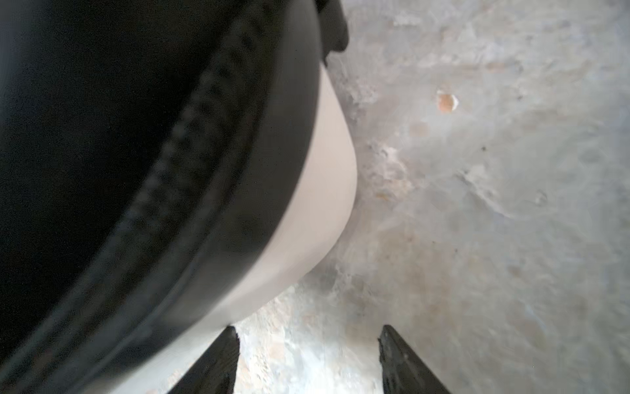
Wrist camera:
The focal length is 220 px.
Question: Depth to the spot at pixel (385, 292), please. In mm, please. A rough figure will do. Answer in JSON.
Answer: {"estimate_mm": 109}

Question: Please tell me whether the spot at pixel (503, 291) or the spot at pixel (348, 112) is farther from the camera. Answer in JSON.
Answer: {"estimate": "spot at pixel (348, 112)"}

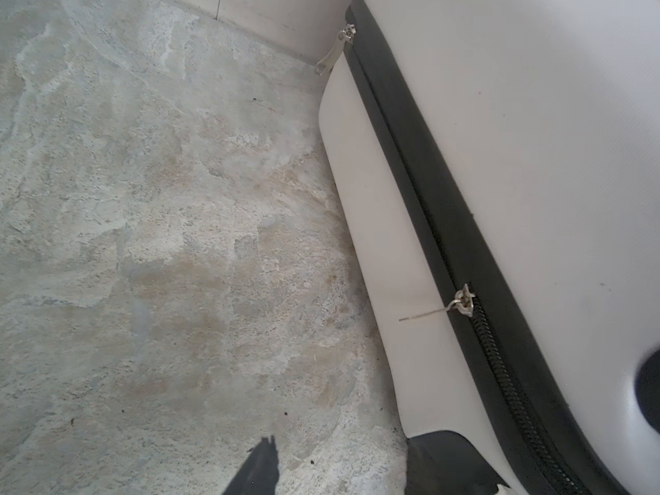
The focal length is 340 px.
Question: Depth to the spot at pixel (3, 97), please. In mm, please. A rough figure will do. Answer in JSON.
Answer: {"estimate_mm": 236}

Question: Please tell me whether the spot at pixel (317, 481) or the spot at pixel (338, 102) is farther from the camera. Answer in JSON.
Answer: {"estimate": "spot at pixel (338, 102)"}

